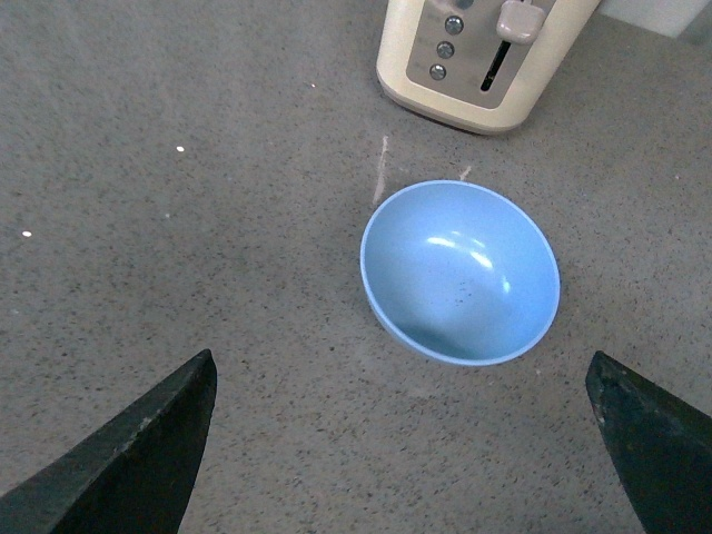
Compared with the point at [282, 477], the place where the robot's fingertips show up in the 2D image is higher.
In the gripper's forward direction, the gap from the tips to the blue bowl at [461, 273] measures 218 millimetres.
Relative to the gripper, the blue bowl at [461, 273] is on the right.
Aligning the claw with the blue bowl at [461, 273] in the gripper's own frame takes 73 millimetres to the right and 101 millimetres down.
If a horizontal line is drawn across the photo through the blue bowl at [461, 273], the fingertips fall below it.
